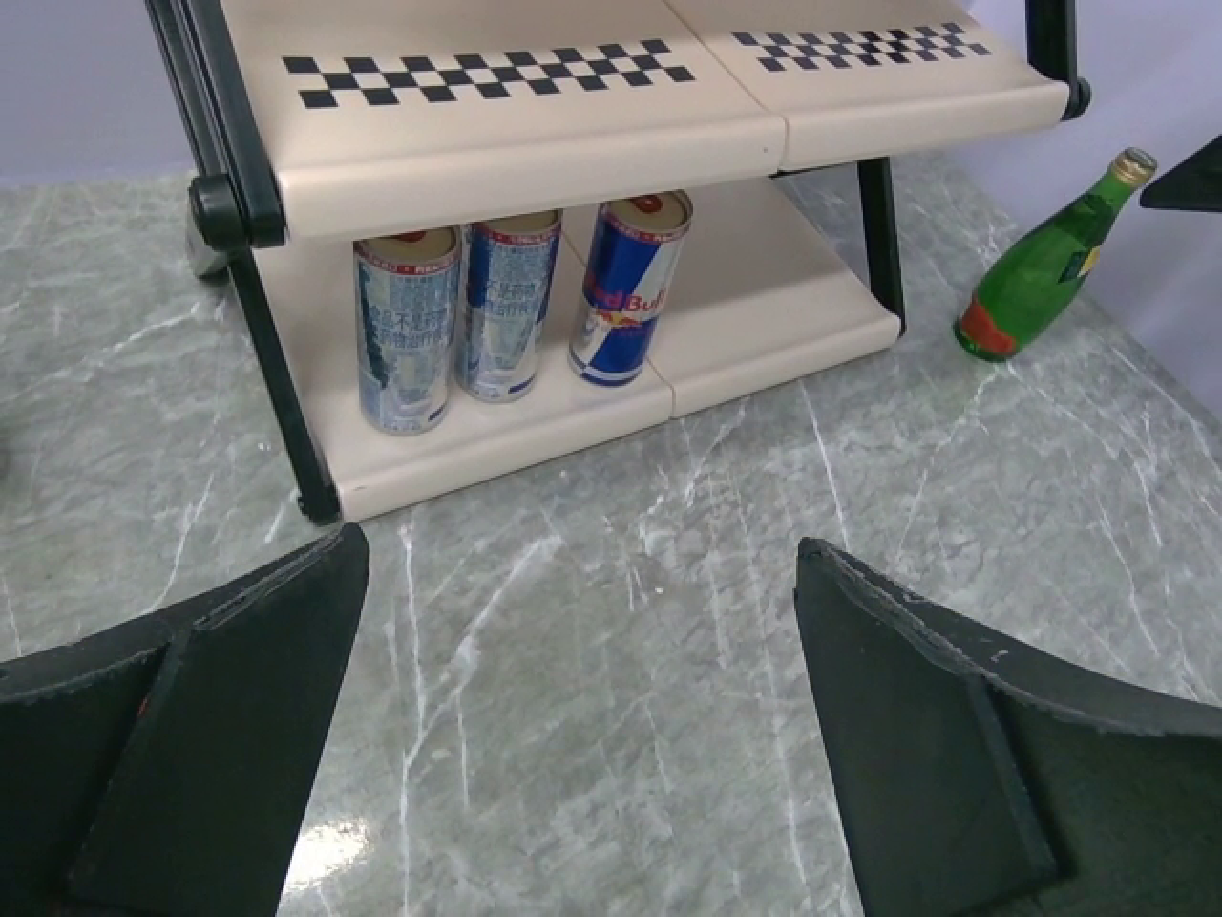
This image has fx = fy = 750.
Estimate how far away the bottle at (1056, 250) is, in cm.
59.1
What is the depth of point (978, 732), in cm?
7.5
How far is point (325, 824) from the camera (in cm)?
35.1
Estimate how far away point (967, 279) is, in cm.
72.2
